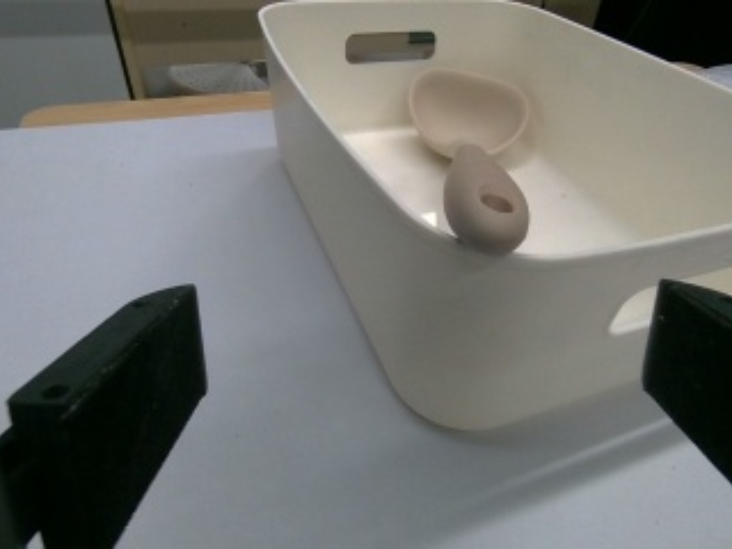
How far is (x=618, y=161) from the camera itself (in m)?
0.301

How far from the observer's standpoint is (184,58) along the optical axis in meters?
1.304

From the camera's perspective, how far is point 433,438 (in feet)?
0.640

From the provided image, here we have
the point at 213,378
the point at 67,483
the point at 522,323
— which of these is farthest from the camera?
the point at 213,378

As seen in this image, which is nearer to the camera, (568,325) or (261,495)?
(568,325)

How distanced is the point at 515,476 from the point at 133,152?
31.5 centimetres

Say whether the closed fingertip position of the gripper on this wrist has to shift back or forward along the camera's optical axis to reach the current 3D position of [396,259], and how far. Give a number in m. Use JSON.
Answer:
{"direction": "forward", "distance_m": 0.044}

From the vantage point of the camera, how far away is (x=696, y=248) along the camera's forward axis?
0.478 feet

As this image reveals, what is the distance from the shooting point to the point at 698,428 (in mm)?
84

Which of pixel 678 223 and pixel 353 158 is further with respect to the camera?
pixel 678 223

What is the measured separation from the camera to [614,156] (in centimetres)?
30.3

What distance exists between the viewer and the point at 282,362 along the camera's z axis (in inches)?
8.62

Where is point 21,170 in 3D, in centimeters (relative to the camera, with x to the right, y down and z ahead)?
(-22.3, -6.7, 32.1)

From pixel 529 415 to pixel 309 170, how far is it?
14.9 centimetres

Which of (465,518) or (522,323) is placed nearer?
(522,323)

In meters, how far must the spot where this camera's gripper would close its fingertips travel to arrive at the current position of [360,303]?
0.109

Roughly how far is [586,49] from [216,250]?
0.260 metres

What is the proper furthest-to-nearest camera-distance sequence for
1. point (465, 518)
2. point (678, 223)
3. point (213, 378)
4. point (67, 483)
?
point (678, 223) → point (213, 378) → point (465, 518) → point (67, 483)

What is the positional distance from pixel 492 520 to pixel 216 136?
315 millimetres

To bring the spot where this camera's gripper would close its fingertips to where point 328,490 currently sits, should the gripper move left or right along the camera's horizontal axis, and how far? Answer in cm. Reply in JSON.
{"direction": "left", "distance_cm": 2.4}

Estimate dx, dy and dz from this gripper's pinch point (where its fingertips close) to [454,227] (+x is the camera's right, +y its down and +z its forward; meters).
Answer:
(0.011, -0.019, 0.012)

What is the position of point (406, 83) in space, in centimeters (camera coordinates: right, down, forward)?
(3.0, -14.2, 36.8)

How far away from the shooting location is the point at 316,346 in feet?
0.743

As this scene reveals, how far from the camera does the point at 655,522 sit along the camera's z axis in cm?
17.3

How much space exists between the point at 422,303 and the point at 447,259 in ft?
0.081

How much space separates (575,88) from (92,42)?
1.209 m

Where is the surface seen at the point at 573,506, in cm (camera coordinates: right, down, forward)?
(7.4, 8.3, 17.6)
